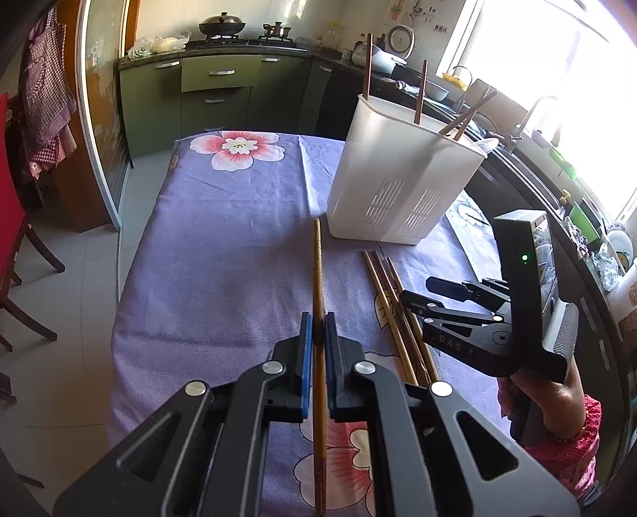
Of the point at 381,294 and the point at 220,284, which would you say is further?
the point at 381,294

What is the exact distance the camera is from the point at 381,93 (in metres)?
0.93

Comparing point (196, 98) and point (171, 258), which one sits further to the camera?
point (196, 98)

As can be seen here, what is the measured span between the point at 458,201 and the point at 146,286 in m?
0.55

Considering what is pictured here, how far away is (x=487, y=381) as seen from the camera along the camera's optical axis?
21.3 cm

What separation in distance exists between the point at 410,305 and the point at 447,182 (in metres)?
0.14

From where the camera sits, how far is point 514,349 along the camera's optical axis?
0.367 ft

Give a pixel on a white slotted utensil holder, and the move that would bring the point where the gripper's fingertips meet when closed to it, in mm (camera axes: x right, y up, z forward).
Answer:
[401,175], offset (82, 116, 85)

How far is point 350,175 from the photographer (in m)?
0.22

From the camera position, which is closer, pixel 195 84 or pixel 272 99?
pixel 195 84

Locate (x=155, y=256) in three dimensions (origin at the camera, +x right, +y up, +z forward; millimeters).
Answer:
(-168, 4, 216)

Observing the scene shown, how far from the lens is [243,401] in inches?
2.47

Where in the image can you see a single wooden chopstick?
(318, 263)

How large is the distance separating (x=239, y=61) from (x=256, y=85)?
0.865 ft

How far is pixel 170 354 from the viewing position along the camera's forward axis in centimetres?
16.7

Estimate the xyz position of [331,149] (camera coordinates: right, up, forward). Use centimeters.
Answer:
(2.8, 21.1, 43.0)

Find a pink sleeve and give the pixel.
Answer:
[569, 461]

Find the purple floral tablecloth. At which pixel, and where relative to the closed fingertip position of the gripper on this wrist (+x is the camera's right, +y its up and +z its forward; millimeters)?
(222, 259), offset (-95, 36, 105)

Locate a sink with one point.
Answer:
(525, 170)

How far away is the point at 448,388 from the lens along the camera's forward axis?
67mm

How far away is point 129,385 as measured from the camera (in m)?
0.14

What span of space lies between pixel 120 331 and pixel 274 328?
5.83 inches
